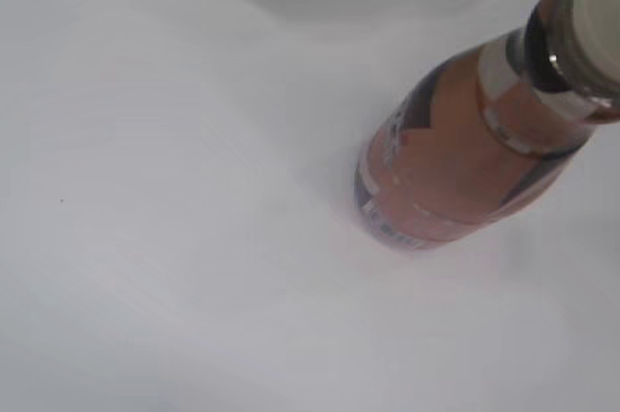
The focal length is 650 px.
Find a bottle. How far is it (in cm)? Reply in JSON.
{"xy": [491, 126], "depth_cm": 18.3}
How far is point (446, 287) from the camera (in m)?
0.288
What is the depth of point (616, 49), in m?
0.141
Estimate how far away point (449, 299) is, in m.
0.287
